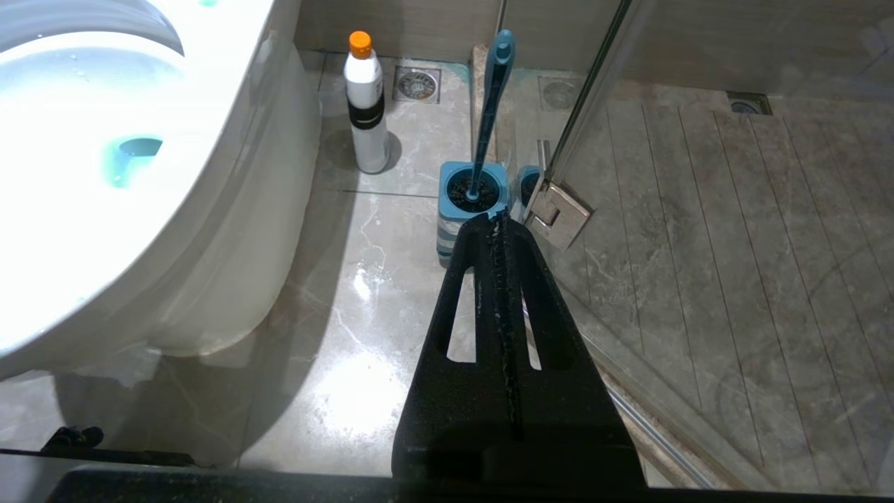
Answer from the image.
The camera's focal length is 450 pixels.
Question: 70 millimeters wide hole, the cleaner near (364, 82) pass or not
Answer: Yes.

Question: which is deeper the square floor drain near (417, 81) or the cleaner near (364, 82)
Tell me briefly.
Answer: The square floor drain, I'd say.

